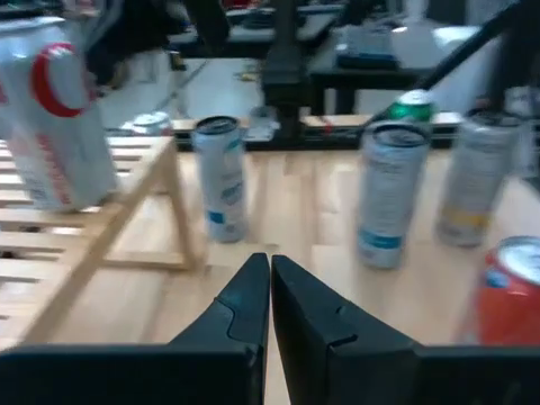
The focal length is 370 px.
how far forward along the gripper's pointing direction is the silver-topped can at x=216, y=134 relative to the finger tips
(in inches) Answer in JSON. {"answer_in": 12.3}
End effector frame, image vertical: up or down toward the red can at x=531, y=293? Answer in JSON. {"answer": "down"}
If I wanted my jaws lined up with the red can at x=531, y=293, how far would I slide sideways, in inches? Answer in JSON. Positive means right. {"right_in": 7.2}
How much does the wrist need to advance for the fingertips to be even with the red can at x=531, y=293, in inches? Answer in JSON. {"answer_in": 4.2}
